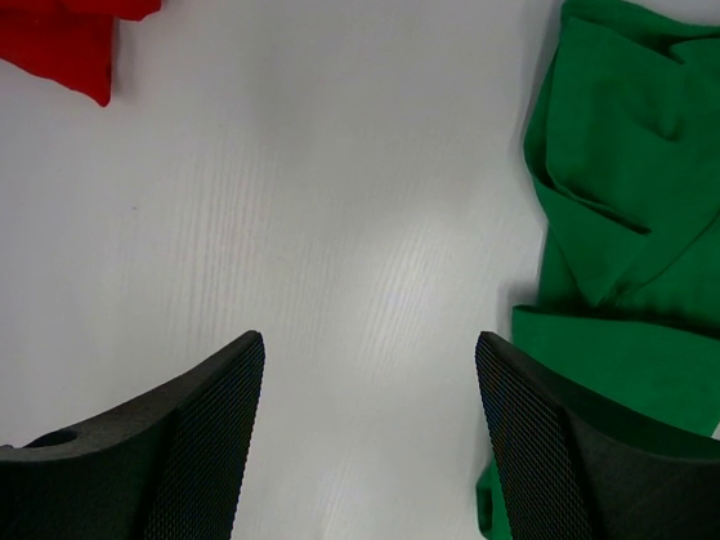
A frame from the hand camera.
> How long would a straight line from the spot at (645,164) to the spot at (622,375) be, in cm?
14.0 cm
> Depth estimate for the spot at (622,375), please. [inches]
13.0 in
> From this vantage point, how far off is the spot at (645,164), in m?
0.286 m
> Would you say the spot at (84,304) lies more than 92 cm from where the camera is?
No
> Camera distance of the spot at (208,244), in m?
0.350 m
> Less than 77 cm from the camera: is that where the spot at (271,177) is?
Yes
